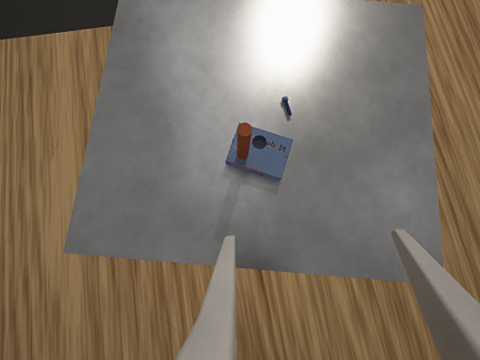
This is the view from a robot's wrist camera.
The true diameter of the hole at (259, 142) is 0.7 in.
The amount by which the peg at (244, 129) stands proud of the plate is 2.7 in.
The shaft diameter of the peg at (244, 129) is 0.5 in.
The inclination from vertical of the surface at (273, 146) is 90 degrees.
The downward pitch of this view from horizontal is 78 degrees.
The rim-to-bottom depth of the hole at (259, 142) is 0.4 in.
